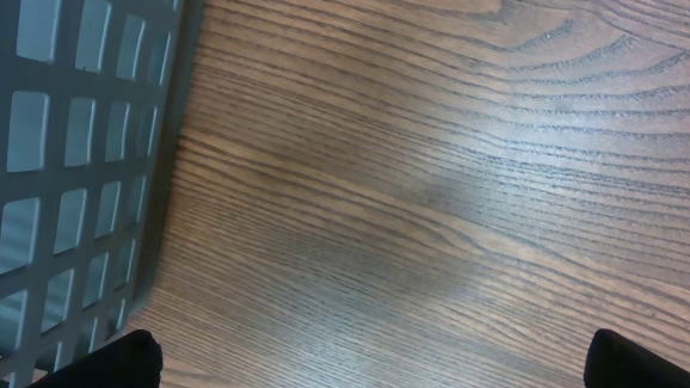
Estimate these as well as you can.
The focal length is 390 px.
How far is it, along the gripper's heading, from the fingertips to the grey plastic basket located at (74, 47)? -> 0.073 metres
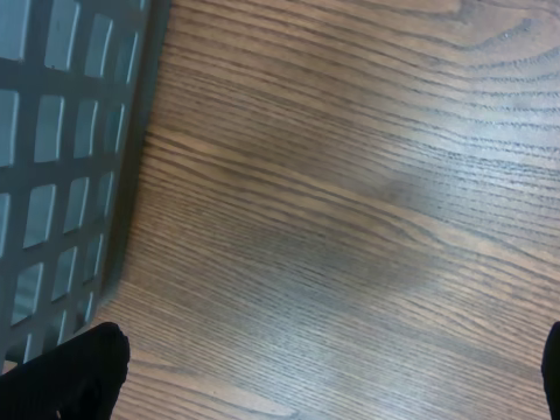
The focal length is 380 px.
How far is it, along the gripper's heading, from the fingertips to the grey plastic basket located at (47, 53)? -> 0.081 metres
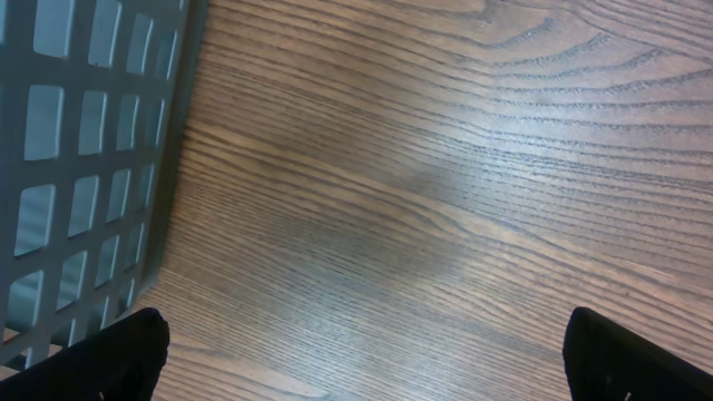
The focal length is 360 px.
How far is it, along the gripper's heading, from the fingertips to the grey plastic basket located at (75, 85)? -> 0.066 metres
